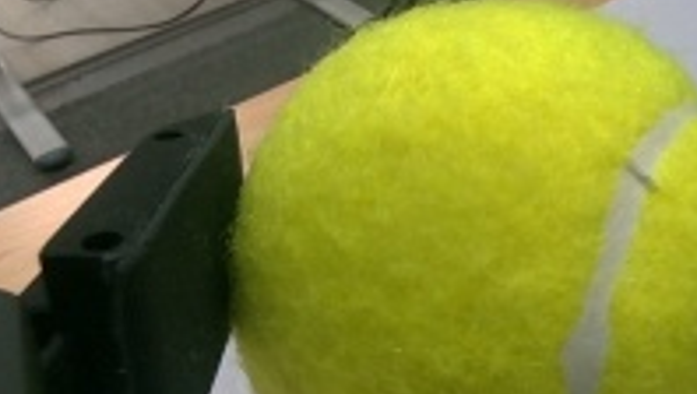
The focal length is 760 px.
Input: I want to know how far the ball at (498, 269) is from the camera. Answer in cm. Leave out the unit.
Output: 8.0
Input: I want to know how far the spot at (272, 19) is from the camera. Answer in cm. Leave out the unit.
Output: 198.3
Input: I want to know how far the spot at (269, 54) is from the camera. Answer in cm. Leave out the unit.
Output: 185.2
